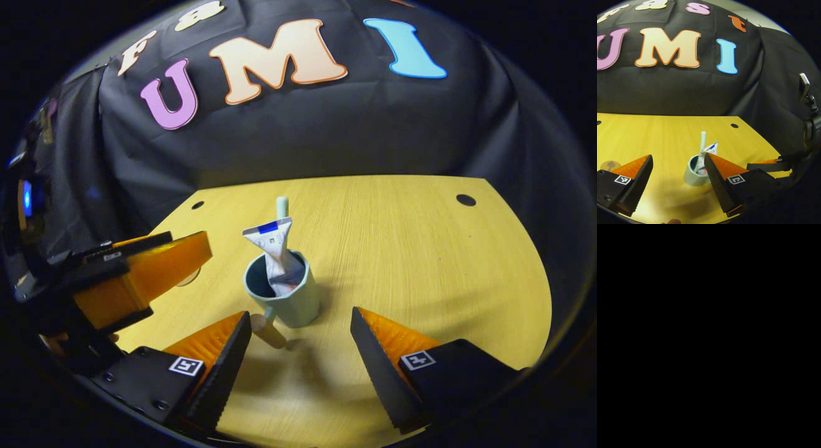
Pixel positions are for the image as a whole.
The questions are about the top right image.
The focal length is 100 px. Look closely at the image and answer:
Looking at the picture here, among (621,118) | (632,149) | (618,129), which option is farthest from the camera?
(621,118)

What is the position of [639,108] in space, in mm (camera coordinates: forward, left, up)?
(481, 403, 29)

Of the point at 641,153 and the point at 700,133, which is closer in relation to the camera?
the point at 641,153

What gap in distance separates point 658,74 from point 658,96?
14.3 centimetres

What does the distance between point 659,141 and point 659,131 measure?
78 millimetres

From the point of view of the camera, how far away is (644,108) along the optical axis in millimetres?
498

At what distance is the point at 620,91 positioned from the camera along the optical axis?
1.236 feet

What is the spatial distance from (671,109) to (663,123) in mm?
130

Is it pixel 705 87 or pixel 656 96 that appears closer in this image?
pixel 656 96

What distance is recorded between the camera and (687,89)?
1.809 feet

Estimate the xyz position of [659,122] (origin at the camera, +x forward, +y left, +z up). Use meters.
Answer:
(0.476, 0.258, -0.067)

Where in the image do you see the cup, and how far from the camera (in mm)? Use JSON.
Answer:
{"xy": [695, 173], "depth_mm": 174}

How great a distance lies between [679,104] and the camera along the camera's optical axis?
0.57 m

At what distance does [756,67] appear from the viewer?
2.279 feet

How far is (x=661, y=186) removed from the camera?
0.17 meters

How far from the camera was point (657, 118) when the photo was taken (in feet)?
1.67

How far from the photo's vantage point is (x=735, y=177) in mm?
76

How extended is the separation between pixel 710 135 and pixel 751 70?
0.63 metres
